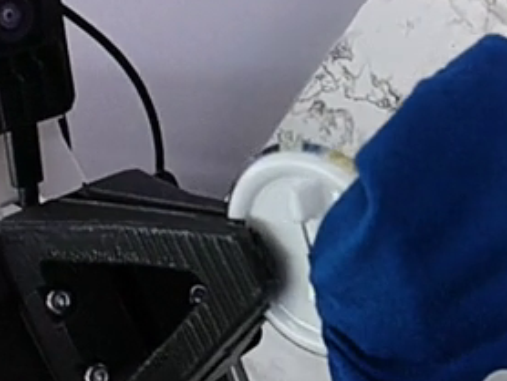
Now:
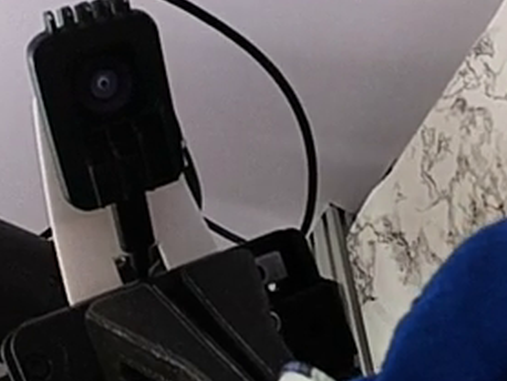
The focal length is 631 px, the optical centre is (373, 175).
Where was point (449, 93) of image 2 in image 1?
[306, 97]
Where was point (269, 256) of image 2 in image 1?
moved
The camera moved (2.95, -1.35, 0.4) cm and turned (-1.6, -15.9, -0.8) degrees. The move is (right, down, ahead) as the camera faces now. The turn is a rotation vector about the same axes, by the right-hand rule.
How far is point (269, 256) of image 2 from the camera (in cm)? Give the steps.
In image 1: it moved, so can't triangulate
Depth ~ 19.6 cm
